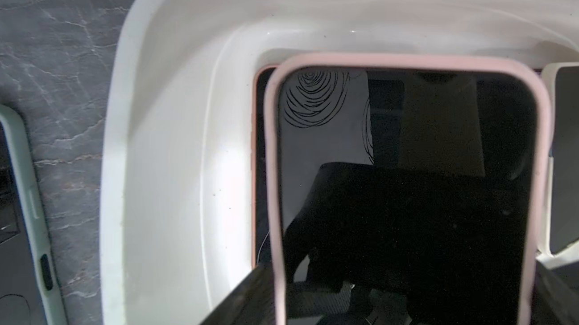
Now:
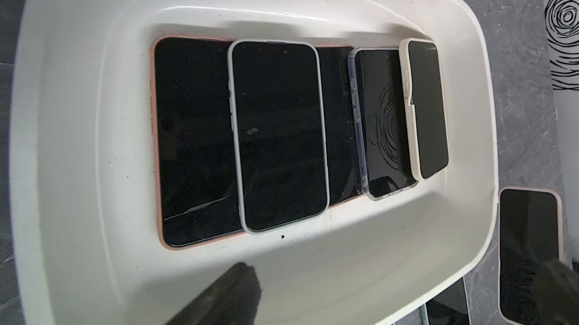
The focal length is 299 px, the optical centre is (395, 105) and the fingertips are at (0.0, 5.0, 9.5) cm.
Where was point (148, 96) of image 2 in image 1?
[250, 130]
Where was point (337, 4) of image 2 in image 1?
[466, 19]
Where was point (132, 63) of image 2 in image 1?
[239, 92]
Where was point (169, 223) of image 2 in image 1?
[261, 261]
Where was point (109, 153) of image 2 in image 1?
[213, 184]
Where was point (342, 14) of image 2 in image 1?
[471, 29]
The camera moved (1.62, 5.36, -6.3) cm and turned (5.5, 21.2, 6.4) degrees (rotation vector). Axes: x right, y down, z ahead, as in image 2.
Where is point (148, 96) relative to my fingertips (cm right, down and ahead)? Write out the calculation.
Match in image 1: (250, 130)
Lens distortion: small
Without the rotation = (250, 130) rotated by (-5.5, -21.2, -6.4) degrees = (76, 202)
Shift in y = 202 - 96 = 106 px
Pixels from centre = 202 - 105 = 97 px
Depth = (focal length * move down - pixels from centre * move ahead) / shift = (299 * 5.36 - 97 * (-6.3)) / 106 = (1602.64 - (-611.1)) / 106 = 2213.74 / 106 = 20.9 cm
Right of the camera = (x - centre x) * depth / focal length = (148 - 395) * 20.9 / 299 = -17.3 cm
Down from the camera = (y - centre y) * depth / focal length = (96 - 105) * 20.9 / 299 = -0.6 cm
Offset = (right, down, depth) - fingertips = (-17.3, -0.6, 20.9) - (0.0, 5.0, 9.5) = (-17.3, -5.6, 11.4) cm
If I closed now, would that point be between the fingertips? no
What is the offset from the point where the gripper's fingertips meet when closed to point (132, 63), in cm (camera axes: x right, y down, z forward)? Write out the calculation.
Match in image 1: (239, 92)
Lens distortion: small
Without the rotation = (239, 92) rotated by (-5.5, -21.2, -6.4) degrees = (54, 153)
Shift in y = 153 - 63 = 90 px
Pixels from centre = 153 - 105 = 48 px
Depth = (focal length * move down - pixels from centre * move ahead) / shift = (299 * 5.36 - 48 * (-6.3)) / 90 = (1602.64 - (-302.4)) / 90 = 1905.04 / 90 = 21.2 cm
Right of the camera ≈ -18.7 cm
Down from the camera ≈ -2.8 cm
Offset = (right, down, depth) - fingertips = (-18.7, -2.8, 21.2) - (0.0, 5.0, 9.5) = (-18.7, -7.8, 11.7) cm
If I closed now, would that point be between the fingertips? no
